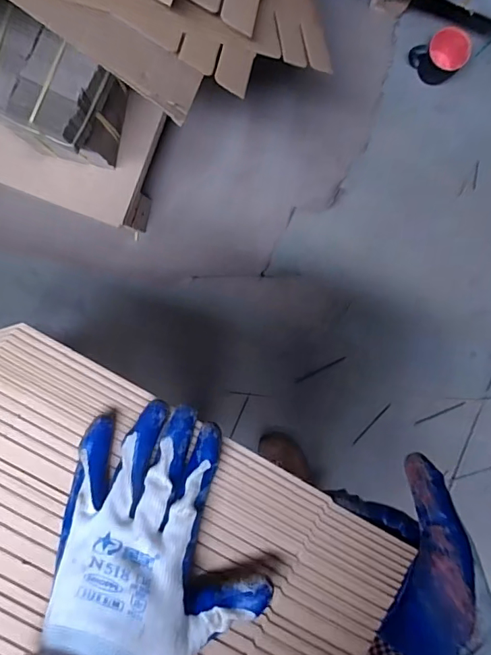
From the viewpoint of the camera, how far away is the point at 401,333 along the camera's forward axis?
3.679 feet

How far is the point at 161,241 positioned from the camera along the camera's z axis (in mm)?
1078

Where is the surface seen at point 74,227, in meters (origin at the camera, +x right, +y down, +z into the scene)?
(-0.416, -0.243, 1.100)

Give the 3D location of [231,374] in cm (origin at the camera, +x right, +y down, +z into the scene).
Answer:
(-3.3, 11.3, 109.4)

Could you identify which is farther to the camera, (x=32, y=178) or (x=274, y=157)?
(x=274, y=157)

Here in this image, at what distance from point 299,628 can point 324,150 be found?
0.977 metres

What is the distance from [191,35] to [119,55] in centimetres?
9.8

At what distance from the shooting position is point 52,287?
1.105 m

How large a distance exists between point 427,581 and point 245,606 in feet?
0.417

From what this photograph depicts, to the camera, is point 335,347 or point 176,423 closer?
point 176,423

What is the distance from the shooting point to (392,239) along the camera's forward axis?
1094 mm

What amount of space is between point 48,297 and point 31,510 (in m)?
0.877

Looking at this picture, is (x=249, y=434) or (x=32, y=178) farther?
(x=249, y=434)

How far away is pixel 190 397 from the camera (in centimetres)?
106.6

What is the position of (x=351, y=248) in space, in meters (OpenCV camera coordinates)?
(0.254, -0.189, 1.081)

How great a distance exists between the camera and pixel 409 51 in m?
1.046

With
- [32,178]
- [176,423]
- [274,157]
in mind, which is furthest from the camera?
[274,157]

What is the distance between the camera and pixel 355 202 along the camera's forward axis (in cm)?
107.5

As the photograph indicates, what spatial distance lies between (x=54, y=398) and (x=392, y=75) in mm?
1084

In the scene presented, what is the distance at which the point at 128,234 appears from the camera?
107.7 centimetres

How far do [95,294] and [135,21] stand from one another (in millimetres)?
671

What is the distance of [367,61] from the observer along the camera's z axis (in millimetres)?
1044

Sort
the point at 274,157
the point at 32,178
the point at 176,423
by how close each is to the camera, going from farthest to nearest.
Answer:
1. the point at 274,157
2. the point at 32,178
3. the point at 176,423
